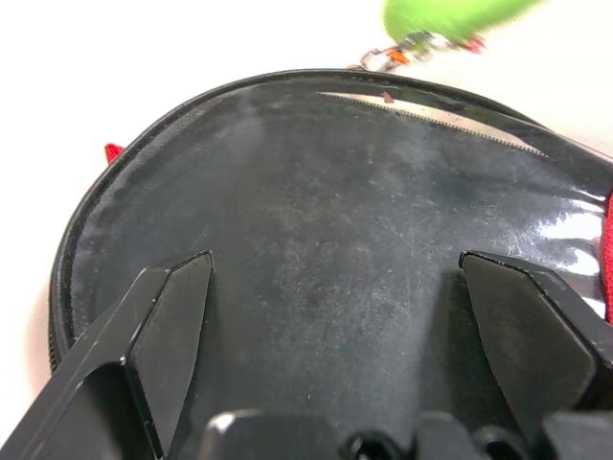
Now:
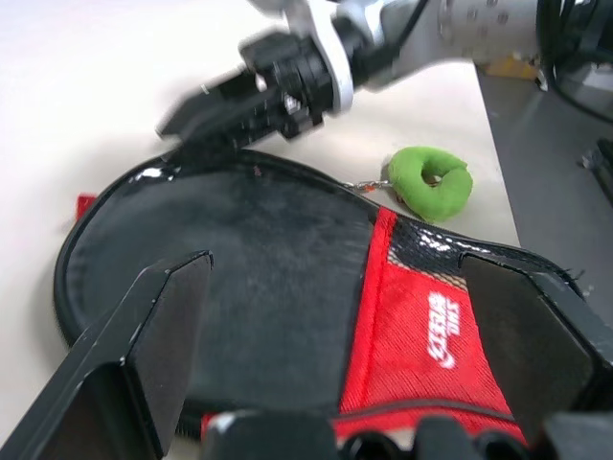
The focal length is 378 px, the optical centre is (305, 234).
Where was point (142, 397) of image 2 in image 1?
on the gripper
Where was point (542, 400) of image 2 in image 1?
on the gripper
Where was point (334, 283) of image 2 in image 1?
hidden
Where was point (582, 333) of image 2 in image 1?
on the gripper
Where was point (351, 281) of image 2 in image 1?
hidden
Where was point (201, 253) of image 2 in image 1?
on the gripper
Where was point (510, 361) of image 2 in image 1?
on the gripper
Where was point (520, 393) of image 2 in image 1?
on the gripper
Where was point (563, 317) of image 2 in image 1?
on the gripper
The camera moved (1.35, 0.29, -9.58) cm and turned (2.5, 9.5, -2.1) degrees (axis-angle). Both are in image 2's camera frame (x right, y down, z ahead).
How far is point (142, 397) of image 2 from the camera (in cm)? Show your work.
Same point in image 1: it moves with the camera, so can't triangulate
Depth: about 6.2 cm
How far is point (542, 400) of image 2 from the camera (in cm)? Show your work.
Same point in image 1: it moves with the camera, so can't triangulate
Depth: about 7.0 cm
